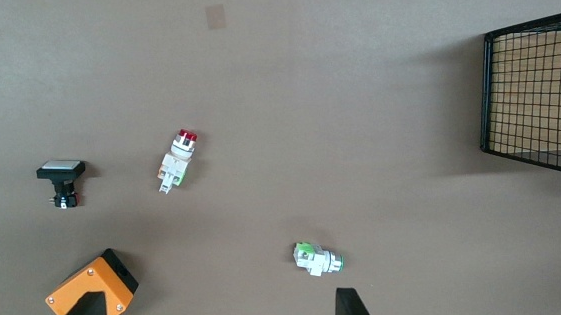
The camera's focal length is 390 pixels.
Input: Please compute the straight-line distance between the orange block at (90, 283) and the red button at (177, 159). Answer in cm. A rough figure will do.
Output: 19 centimetres
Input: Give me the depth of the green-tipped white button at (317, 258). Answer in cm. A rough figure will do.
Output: 51 centimetres
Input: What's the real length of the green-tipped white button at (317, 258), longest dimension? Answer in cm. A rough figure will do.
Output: 7 centimetres
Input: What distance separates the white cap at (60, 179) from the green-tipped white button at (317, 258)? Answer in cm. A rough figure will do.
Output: 35 centimetres
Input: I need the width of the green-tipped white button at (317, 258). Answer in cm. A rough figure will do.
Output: 4 centimetres
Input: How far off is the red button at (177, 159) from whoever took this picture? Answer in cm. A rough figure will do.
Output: 49 centimetres
